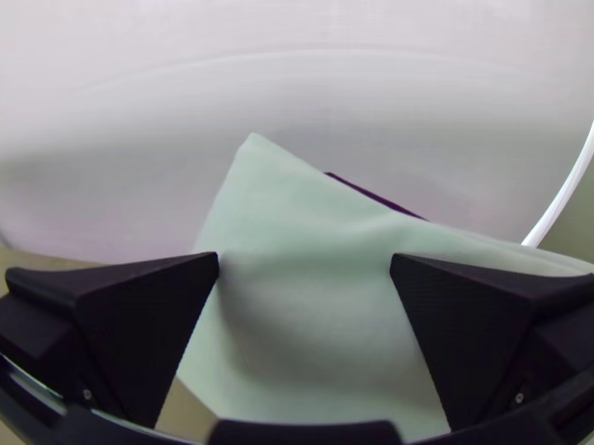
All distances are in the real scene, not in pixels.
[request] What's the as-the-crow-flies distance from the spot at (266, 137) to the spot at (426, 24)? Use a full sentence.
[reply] From the spot at (266, 137) to the spot at (426, 24) it is 201 millimetres.
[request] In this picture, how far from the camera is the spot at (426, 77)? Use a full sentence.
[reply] The camera is separated from the spot at (426, 77) by 238 millimetres.
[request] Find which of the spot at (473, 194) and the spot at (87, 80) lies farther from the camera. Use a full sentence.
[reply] Of the spot at (473, 194) and the spot at (87, 80), the camera is farther from the spot at (473, 194).
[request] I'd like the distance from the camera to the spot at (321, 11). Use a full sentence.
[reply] Relative to the camera, the spot at (321, 11) sits at a depth of 193 millimetres.
